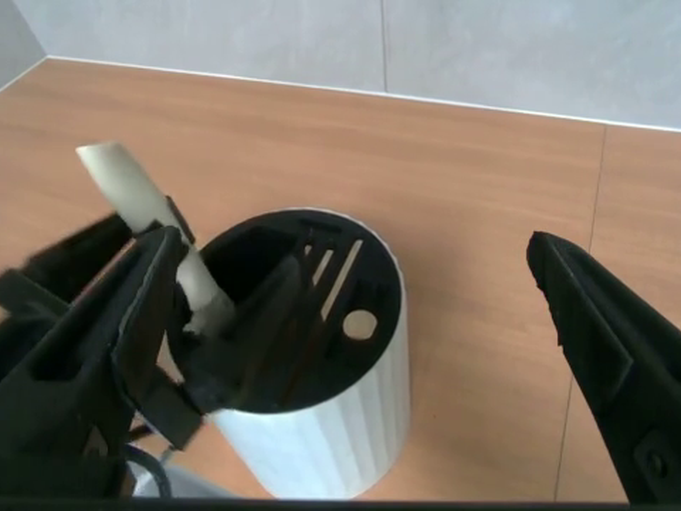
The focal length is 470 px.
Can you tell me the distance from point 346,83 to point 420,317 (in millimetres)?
456

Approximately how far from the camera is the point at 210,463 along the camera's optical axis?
435 mm

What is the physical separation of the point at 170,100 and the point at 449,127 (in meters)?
0.521

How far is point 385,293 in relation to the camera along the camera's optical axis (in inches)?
11.73

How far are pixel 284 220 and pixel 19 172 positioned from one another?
73.8cm

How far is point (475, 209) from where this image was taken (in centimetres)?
61.9

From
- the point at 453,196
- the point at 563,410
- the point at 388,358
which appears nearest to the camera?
the point at 388,358

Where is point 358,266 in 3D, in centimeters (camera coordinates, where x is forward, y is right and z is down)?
(31.2, 1.2, 0.7)

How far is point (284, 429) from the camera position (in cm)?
26.7

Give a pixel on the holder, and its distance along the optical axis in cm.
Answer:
(325, 412), 26.3 cm

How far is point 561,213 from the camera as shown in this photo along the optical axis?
601 mm

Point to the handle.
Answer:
(134, 185)

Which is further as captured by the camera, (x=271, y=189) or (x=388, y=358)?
(x=271, y=189)

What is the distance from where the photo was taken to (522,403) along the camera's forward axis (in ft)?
1.467

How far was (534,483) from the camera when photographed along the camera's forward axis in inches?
15.80

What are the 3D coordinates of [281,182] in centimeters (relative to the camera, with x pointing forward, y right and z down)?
(70.7, -9.0, -11.1)

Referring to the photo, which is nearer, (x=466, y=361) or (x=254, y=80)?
(x=466, y=361)

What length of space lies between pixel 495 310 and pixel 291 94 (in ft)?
1.748

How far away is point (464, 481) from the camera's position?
407 mm
